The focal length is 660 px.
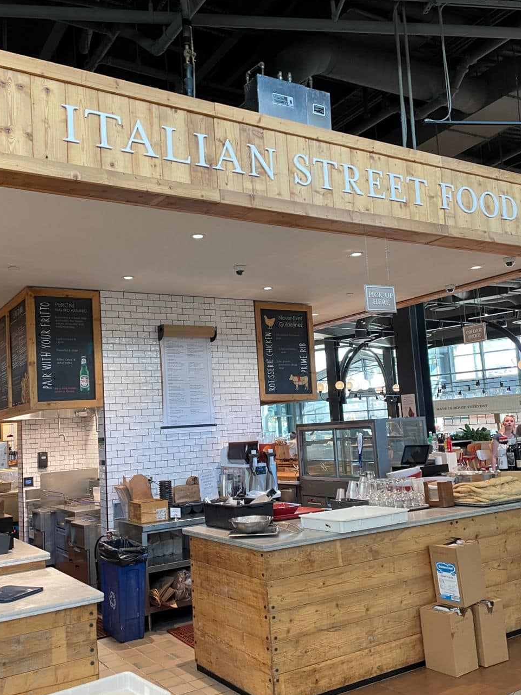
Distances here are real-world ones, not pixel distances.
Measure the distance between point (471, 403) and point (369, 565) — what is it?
1919 cm

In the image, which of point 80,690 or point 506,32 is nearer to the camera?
point 80,690

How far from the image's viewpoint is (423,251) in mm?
5764

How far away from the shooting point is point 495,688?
152 inches

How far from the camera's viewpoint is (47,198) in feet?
12.6

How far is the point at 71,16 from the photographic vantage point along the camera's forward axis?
488cm

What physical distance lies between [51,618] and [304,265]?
3.87 meters

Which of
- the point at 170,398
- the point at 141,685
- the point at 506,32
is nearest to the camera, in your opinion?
the point at 141,685

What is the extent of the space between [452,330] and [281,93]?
22.8 m

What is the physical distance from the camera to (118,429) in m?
6.31

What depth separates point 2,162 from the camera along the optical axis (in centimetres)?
327

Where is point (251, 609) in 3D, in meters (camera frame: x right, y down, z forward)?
(-0.05, 1.54, 3.89)

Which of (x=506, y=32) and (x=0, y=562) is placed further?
(x=506, y=32)

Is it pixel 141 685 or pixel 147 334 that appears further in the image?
pixel 147 334

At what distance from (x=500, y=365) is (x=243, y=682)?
993 inches

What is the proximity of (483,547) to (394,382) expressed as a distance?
78.6ft

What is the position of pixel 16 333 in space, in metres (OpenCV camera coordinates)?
(-2.37, -0.13, 6.39)

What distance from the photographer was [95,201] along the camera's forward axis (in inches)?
156

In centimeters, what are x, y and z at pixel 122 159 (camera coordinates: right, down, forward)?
(-77, -105, 370)

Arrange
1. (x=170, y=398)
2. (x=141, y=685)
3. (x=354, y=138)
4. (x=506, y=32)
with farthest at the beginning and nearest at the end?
(x=170, y=398) > (x=506, y=32) > (x=354, y=138) > (x=141, y=685)

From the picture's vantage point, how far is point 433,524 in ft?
15.0

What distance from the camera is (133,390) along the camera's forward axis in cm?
646

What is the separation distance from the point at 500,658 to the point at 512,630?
23.2 inches
